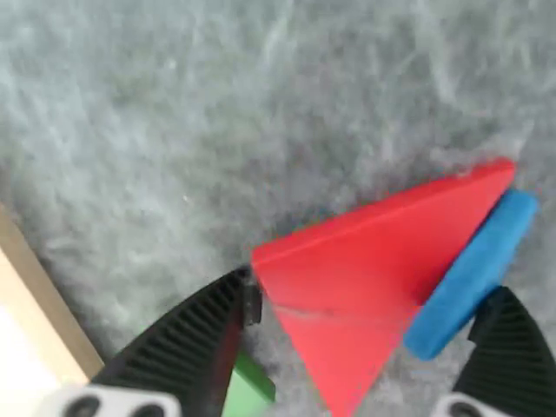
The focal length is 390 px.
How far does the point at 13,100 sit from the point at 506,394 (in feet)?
0.44

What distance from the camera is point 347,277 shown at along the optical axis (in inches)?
4.39

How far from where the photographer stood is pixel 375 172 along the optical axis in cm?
10.5

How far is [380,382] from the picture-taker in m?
0.13

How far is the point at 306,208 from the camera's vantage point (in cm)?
11.1

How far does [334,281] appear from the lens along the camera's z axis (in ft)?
0.37

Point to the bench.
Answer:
[173,104]

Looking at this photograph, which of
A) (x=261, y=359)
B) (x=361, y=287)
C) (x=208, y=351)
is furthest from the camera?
(x=261, y=359)

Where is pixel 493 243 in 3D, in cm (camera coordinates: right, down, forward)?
(5.5, 1.0, 10.0)

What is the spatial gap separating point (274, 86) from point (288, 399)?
10.9 centimetres

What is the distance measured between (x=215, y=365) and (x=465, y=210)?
7.2cm

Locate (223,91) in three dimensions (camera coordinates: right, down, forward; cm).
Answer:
(-1.3, -2.9, 10.0)

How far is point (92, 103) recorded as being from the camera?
0.10 meters

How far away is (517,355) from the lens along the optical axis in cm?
8.6

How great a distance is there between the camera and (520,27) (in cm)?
8.9

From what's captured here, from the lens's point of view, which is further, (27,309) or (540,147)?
(27,309)

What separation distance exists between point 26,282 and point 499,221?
132mm

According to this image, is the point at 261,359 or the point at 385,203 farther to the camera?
the point at 261,359

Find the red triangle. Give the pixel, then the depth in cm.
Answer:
(366, 268), 11.0 cm
